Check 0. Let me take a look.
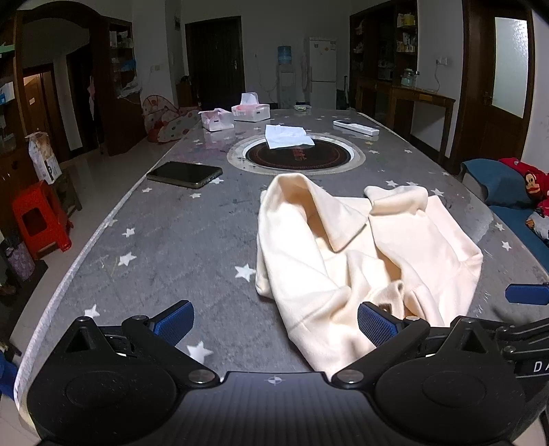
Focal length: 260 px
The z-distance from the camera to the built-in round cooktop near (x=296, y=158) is 0.53m.
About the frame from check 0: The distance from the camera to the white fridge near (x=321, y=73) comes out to 3.75m.
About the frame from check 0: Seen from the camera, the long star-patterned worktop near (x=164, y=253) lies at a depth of 0.29m.
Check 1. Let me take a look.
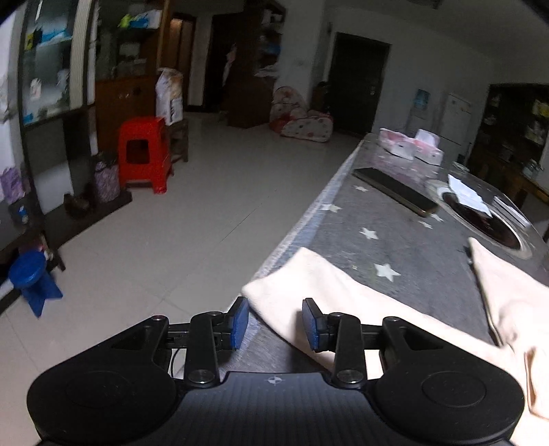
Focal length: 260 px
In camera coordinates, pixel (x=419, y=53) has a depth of 3.13m.
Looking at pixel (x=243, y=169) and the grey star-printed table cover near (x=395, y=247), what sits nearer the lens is the grey star-printed table cover near (x=395, y=247).
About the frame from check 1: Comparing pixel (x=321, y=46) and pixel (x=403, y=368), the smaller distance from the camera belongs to pixel (x=403, y=368).
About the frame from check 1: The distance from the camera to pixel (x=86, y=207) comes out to 1.22m.
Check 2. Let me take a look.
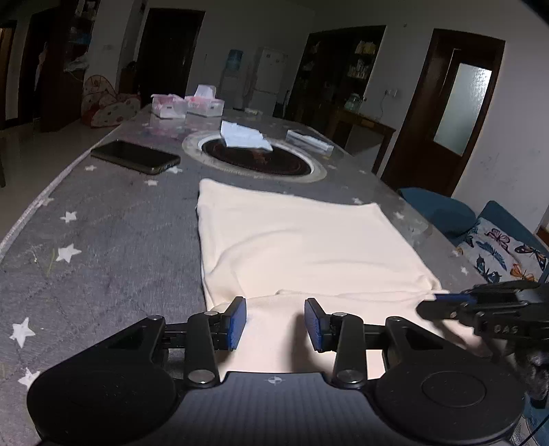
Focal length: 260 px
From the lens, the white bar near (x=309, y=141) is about 0.74m away.
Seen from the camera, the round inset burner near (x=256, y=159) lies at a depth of 0.50m.
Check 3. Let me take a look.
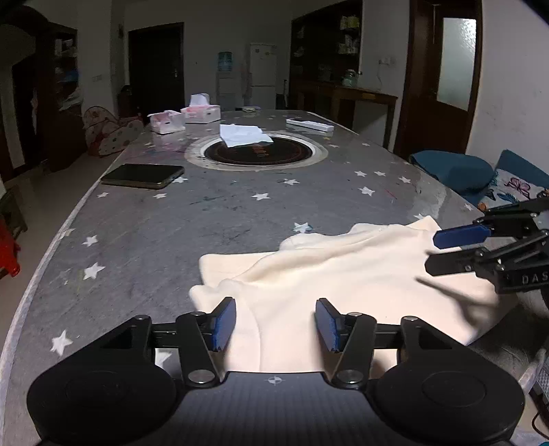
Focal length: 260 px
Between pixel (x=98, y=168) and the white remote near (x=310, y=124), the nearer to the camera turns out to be the white remote near (x=310, y=124).
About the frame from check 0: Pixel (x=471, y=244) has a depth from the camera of 0.25m.
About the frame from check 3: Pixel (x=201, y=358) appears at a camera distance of 0.07m.
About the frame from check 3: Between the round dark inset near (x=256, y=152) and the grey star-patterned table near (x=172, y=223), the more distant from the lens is the round dark inset.
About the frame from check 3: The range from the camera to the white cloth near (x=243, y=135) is 0.62m.
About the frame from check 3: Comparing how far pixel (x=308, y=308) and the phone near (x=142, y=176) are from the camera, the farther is the phone near (x=142, y=176).
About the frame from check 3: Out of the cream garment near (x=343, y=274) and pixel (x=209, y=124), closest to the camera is the cream garment near (x=343, y=274).
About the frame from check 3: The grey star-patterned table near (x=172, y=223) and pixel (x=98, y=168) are 2.93m apart.
